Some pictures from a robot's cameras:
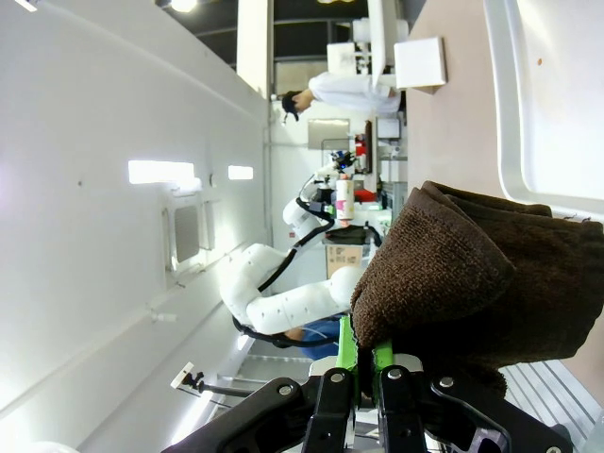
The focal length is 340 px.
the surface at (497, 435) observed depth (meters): 0.07
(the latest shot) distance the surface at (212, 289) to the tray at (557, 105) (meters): 3.84
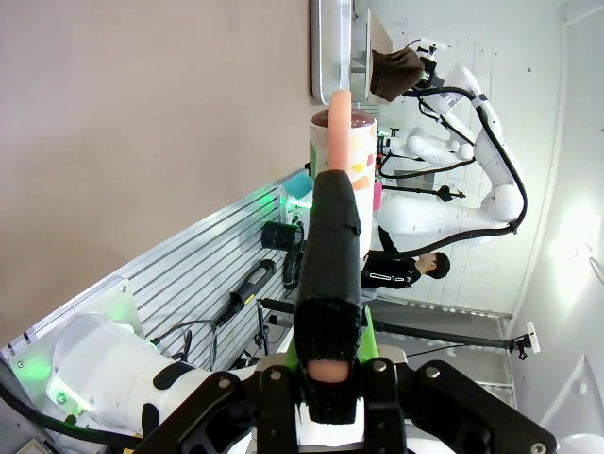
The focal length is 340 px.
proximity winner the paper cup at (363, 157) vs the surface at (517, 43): paper cup at (363, 157)
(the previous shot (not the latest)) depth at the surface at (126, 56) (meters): 2.10
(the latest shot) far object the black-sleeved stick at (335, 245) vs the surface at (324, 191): surface at (324, 191)
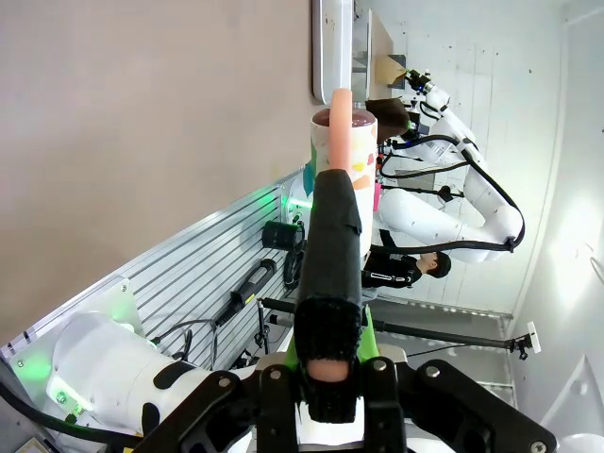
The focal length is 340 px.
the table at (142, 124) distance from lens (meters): 0.30
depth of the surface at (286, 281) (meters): 1.18
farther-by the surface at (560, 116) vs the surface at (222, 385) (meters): 2.83
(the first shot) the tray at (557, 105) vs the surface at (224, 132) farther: surface at (224, 132)
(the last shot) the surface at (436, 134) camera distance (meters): 1.09
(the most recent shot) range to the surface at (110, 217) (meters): 0.29
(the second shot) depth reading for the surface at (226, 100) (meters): 0.44
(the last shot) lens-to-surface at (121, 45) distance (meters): 0.25
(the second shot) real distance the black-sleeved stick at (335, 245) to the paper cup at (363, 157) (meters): 0.11
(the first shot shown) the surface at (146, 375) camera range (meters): 2.40
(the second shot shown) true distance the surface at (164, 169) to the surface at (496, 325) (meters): 4.84
